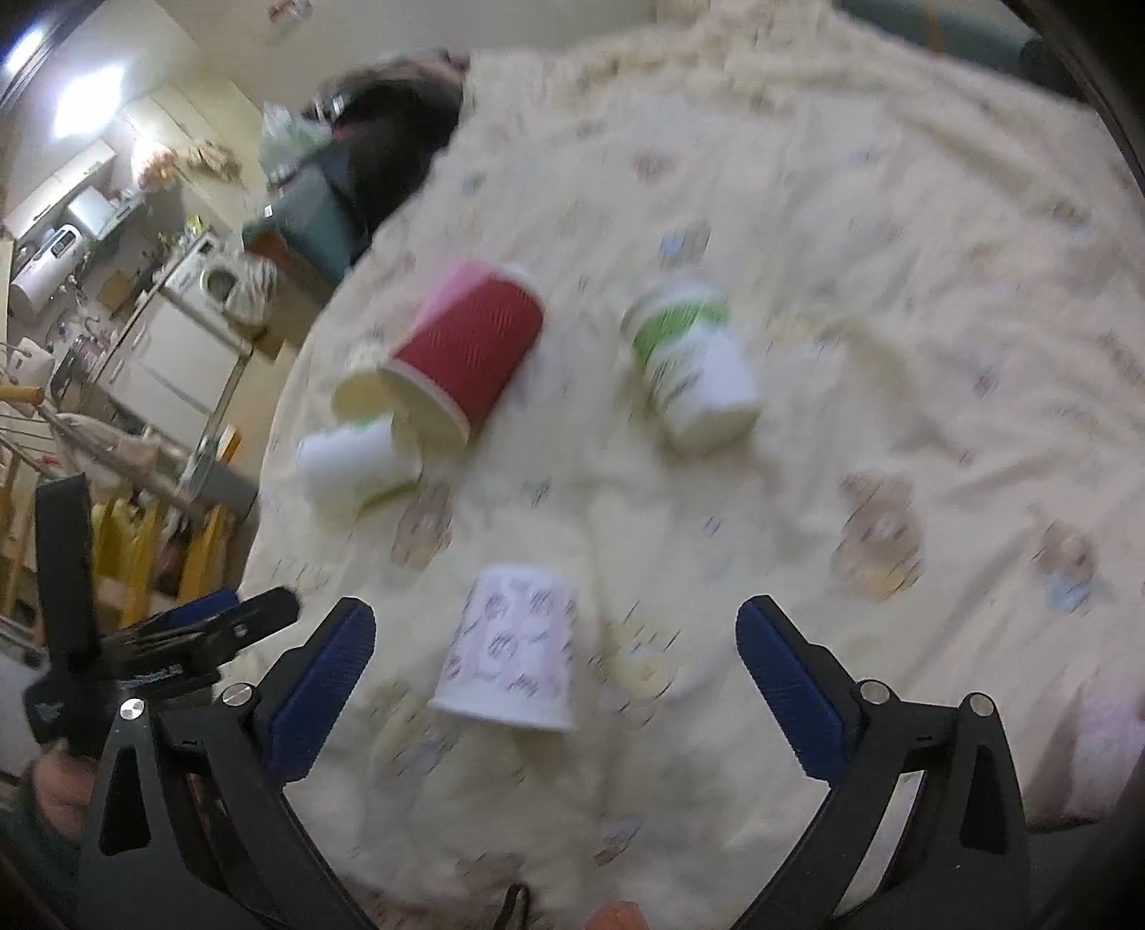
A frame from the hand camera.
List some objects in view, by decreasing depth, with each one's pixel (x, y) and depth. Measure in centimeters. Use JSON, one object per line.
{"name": "clear plastic bag", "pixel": [249, 302], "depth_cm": 73.5}
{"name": "white paper cup", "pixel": [359, 396], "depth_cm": 33.3}
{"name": "white paper cup", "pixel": [344, 468], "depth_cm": 29.6}
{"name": "red paper cup", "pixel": [450, 375], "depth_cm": 28.5}
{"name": "white paper cup", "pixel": [703, 390], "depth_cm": 21.8}
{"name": "white paper cup", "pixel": [508, 661], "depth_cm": 17.3}

